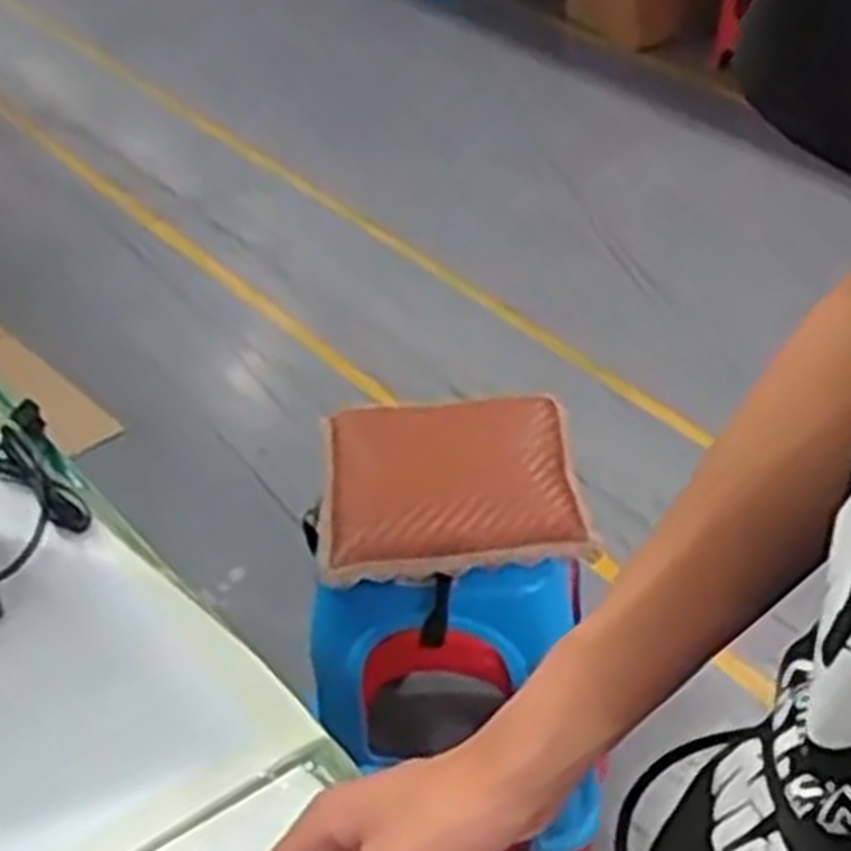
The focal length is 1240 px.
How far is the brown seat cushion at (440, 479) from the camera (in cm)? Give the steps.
Opposite edges: (317, 518), (580, 493)
True size ≈ 30.0 cm
Apparent size = √((580 - 317)² + (518 - 493)²) = 264 px
Distance = focal length × true size / apparent size = 1240 × 30.0 / 264 = 140.9 cm
